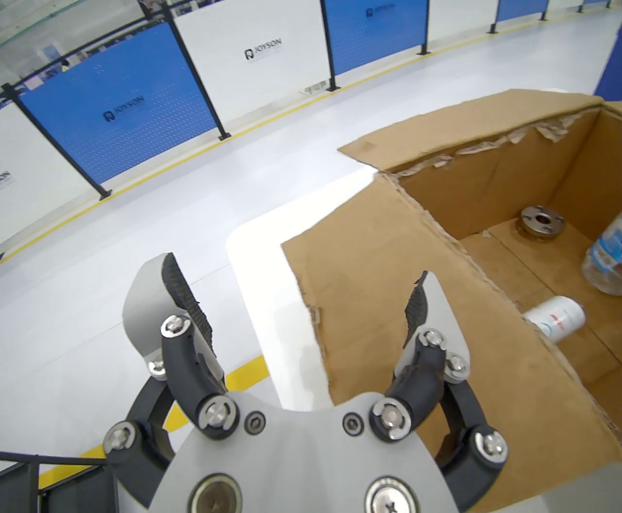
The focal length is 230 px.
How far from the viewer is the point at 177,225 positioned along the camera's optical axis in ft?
5.68

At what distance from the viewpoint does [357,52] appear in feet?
8.65

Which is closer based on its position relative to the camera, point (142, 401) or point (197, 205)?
point (142, 401)

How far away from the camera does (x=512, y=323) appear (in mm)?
125

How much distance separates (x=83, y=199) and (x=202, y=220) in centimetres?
175.2

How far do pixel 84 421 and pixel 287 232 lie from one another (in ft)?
4.45

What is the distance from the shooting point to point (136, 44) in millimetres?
1795

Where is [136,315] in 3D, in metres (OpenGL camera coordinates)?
(-0.058, -0.018, -0.079)

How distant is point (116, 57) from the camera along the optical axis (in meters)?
1.78

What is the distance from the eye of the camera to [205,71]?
2136 mm

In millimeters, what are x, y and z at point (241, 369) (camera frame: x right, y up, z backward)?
(-254, -456, -979)

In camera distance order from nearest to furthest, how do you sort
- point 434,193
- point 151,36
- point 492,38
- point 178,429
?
point 434,193 → point 178,429 → point 151,36 → point 492,38

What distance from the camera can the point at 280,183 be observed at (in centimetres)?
176.1

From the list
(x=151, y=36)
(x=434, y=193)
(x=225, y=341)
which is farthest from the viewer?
(x=151, y=36)

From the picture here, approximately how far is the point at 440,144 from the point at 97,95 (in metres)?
2.88

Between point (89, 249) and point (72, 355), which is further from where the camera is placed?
point (89, 249)

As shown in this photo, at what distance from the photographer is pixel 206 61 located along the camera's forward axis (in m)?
2.09

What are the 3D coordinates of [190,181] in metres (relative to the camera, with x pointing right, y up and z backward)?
(-1.021, 0.734, -2.103)

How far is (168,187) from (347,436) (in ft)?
8.36

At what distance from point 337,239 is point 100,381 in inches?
57.86

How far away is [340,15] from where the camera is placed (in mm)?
2314

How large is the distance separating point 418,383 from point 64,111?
10.072 feet

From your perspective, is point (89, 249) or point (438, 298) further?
point (89, 249)
